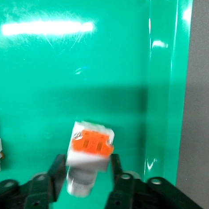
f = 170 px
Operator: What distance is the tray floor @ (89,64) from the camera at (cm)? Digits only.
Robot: 17.0
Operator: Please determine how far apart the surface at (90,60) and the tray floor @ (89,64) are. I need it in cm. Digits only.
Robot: 0.4
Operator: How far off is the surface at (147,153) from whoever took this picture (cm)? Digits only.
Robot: 19.6
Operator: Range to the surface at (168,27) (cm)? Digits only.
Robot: 15.0
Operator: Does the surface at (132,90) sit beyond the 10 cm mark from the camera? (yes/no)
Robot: Yes
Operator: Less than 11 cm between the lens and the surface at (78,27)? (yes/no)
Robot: No
